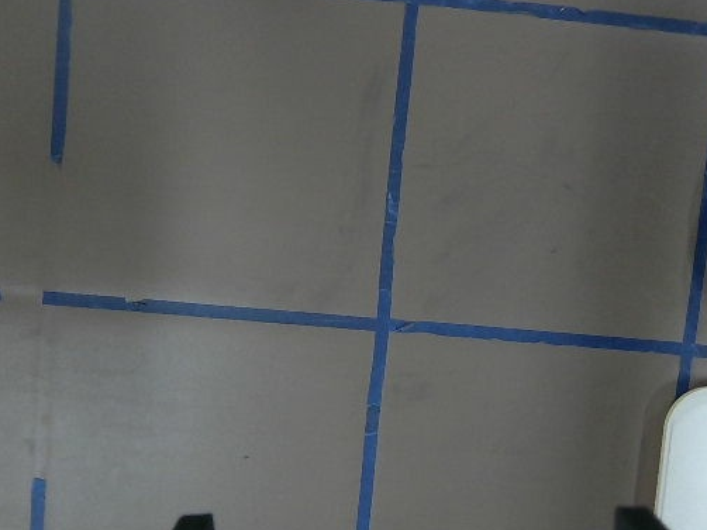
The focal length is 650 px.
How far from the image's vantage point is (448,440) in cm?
49.6

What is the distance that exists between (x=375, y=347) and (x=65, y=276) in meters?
0.23

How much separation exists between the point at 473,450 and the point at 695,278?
0.701 feet

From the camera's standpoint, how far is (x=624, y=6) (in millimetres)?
481

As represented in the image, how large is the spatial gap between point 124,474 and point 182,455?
0.04 m

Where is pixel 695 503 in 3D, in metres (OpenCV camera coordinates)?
(0.269, 0.188, 0.503)

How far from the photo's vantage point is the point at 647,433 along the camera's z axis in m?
0.50

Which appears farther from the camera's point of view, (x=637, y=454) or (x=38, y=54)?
(x=637, y=454)

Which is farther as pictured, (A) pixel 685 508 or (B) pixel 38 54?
(A) pixel 685 508

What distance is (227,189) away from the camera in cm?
47.9

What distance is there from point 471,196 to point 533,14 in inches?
5.42

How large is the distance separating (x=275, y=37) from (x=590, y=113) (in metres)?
0.24

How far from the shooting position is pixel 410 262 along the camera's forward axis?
0.49m

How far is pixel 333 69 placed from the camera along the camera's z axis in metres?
0.48

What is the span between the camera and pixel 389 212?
48.4 centimetres

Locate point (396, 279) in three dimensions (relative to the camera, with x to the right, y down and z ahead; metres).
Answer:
(0.032, 0.011, 0.488)

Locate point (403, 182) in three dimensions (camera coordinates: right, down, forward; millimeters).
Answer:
(37, -60, 483)

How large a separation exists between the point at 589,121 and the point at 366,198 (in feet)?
0.57

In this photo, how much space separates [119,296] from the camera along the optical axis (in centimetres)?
48.1

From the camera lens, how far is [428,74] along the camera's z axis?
479 mm
